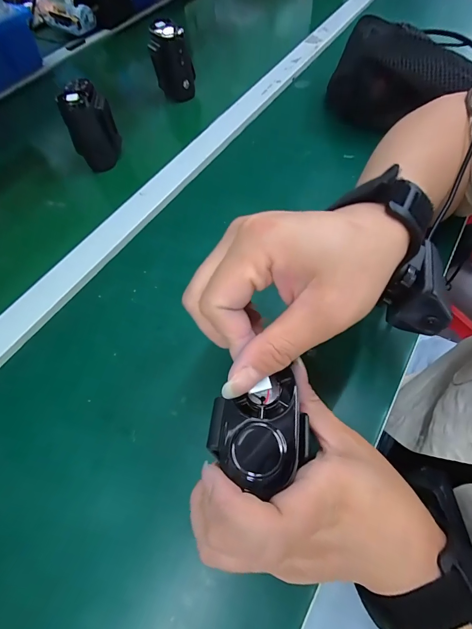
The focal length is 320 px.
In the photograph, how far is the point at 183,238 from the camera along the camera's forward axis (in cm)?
34.4

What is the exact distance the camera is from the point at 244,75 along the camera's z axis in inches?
39.99

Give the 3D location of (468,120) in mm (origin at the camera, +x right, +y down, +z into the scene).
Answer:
(183, -153, 247)

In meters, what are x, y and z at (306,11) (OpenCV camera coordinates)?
(0.225, -0.962, 1.001)

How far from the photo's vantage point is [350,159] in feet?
1.269

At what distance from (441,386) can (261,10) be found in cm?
115.7

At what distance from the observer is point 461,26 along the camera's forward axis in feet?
2.136

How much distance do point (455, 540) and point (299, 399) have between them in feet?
0.380

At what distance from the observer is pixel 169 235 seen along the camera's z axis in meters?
0.350

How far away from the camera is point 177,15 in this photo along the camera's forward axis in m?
0.744

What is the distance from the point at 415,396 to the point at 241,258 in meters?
0.282

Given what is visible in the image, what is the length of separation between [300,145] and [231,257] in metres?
0.353

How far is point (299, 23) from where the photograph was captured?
3.360 feet

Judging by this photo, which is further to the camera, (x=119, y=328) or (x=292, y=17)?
(x=292, y=17)

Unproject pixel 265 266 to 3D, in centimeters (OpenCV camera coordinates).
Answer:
(1.3, -2.1, 13.9)

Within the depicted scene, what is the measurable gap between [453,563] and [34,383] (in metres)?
0.315

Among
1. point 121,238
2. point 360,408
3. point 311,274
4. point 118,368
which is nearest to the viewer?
point 311,274

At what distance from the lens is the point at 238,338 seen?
0.499 ft

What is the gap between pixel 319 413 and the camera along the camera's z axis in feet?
0.630

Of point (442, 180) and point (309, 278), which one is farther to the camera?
point (442, 180)

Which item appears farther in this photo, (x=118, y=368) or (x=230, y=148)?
(x=230, y=148)

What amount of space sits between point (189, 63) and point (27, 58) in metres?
0.342

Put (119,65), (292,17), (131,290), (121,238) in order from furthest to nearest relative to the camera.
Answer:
1. (292,17)
2. (119,65)
3. (121,238)
4. (131,290)
